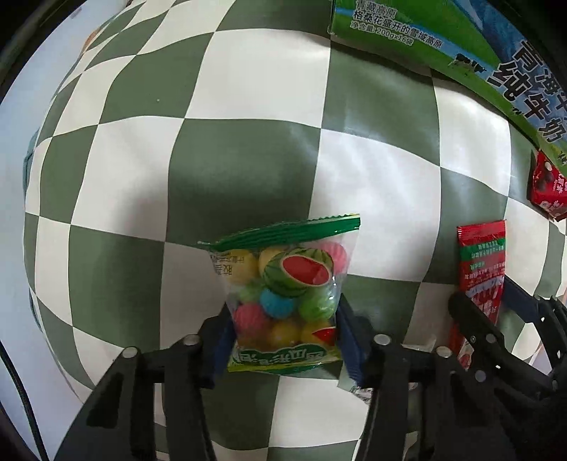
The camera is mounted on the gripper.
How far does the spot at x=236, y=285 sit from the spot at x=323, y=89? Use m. 0.119 metres
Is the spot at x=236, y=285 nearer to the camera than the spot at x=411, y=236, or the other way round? the spot at x=236, y=285
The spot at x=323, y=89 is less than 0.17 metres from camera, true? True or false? true
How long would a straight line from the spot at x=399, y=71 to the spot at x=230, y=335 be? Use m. 0.192 metres
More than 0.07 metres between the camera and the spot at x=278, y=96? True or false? true
